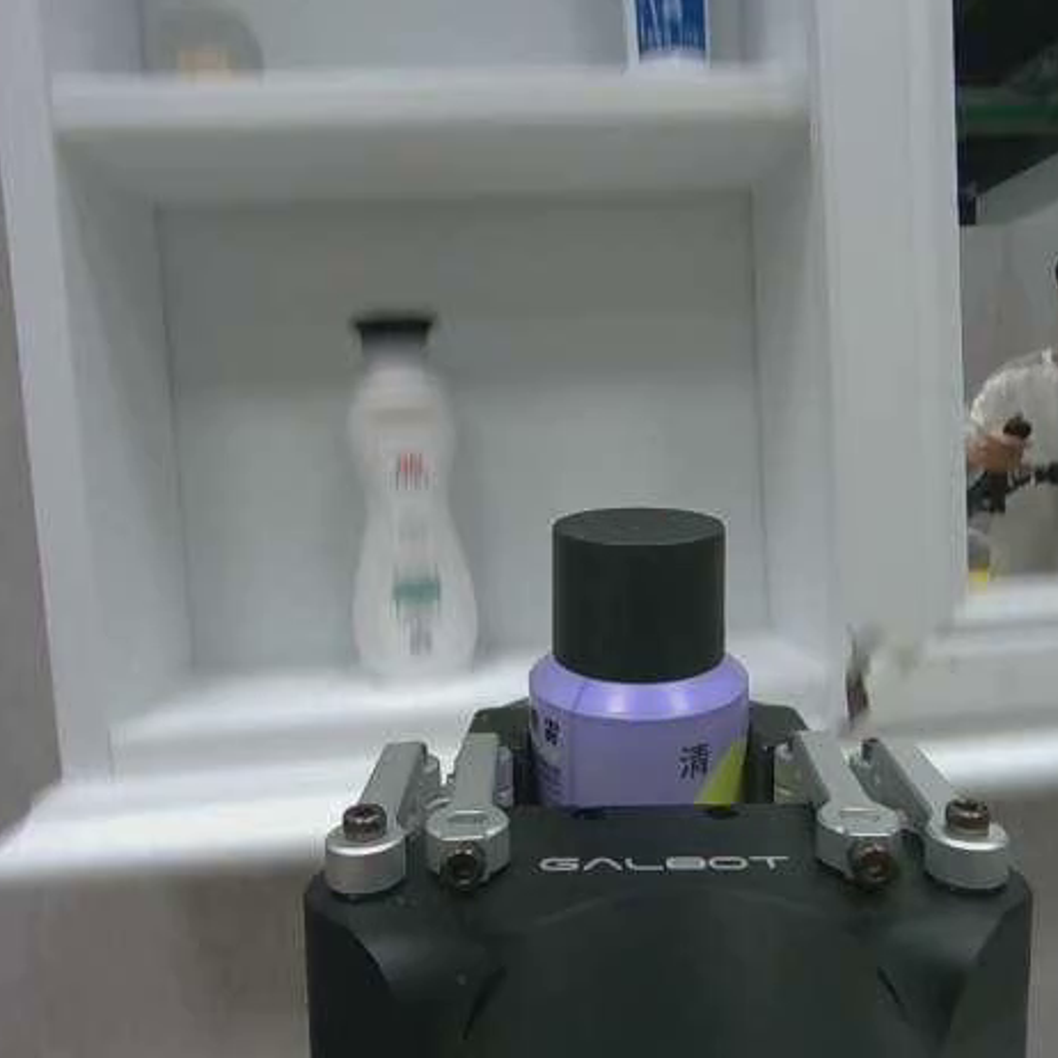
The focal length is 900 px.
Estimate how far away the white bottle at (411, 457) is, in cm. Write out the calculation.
True span: about 14.1 cm
Edges: (408, 312), (416, 671)
Apparent span = sqrt((416 - 408)^2 + (671 - 312)^2) = 359 px
Distance = focal length * true span / apparent span = 900 * 14.1 / 359 = 35.3 cm
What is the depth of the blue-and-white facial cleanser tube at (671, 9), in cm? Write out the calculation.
True span: about 2.9 cm
Edges: (634, 11), (705, 9)
Apparent span = sqrt((705 - 634)^2 + (11 - 9)^2) = 71 px
Distance = focal length * true span / apparent span = 900 * 2.9 / 71 = 36.8 cm
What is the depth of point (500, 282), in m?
0.412
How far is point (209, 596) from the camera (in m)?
0.405
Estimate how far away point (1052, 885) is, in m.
0.456
